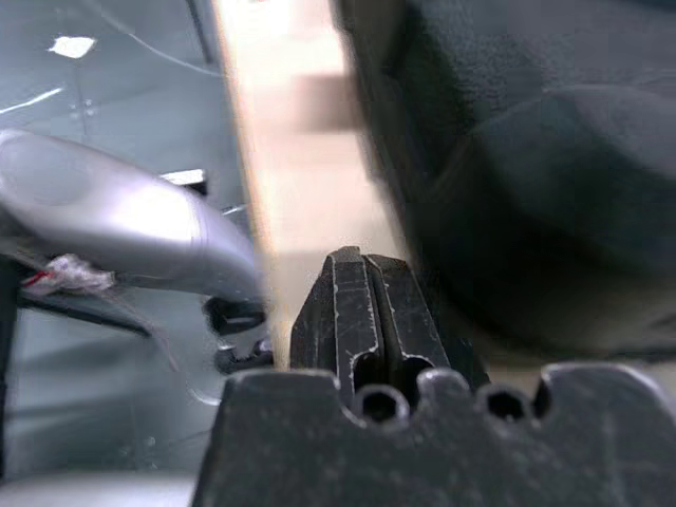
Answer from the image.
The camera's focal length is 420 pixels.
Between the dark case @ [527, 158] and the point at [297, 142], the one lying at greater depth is the point at [297, 142].
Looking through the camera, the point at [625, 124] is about 3.0 in away.
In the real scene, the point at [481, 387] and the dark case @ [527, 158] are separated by 1.7 in, point to point.
